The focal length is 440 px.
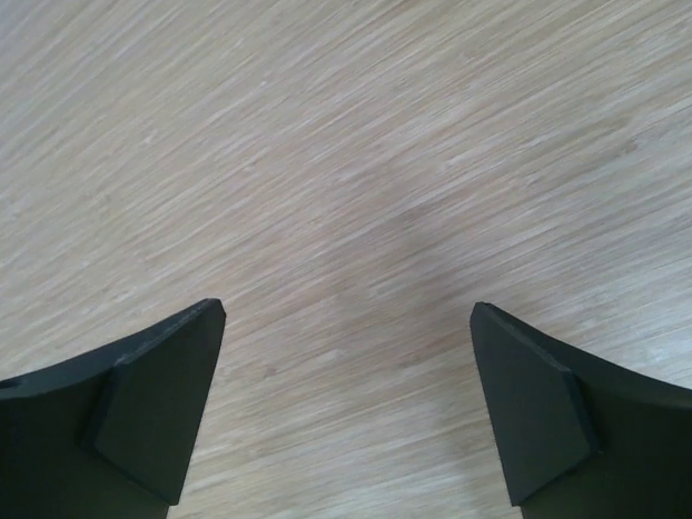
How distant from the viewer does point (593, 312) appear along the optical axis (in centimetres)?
18.7

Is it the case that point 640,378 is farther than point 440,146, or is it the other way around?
point 440,146

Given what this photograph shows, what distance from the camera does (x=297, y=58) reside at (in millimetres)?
274

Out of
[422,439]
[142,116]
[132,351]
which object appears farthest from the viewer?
[142,116]

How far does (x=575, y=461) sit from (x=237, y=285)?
0.220 m

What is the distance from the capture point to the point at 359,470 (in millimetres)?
220

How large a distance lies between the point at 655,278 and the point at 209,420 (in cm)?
24.5

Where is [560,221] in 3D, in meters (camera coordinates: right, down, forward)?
(0.099, -0.017, 0.198)

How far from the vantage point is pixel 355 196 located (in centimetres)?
24.4

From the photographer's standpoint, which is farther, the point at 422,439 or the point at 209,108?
the point at 209,108

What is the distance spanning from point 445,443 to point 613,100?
17.8cm

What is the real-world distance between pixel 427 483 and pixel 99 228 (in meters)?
0.287

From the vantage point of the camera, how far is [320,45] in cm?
26.8

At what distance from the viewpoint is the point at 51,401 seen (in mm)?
66

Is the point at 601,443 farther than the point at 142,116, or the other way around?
the point at 142,116

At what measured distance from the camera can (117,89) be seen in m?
0.343

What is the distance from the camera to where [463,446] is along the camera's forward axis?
201 mm

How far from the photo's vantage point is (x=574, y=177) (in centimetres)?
19.8

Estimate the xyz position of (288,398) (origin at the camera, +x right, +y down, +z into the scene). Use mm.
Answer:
(-32, 77, 243)

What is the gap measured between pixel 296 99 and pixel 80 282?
0.700 ft

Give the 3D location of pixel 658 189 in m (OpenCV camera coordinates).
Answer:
(0.135, -0.030, 0.184)

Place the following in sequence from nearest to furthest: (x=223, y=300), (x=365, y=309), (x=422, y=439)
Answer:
(x=422, y=439), (x=365, y=309), (x=223, y=300)

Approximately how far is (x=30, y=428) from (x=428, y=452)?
18.2 cm
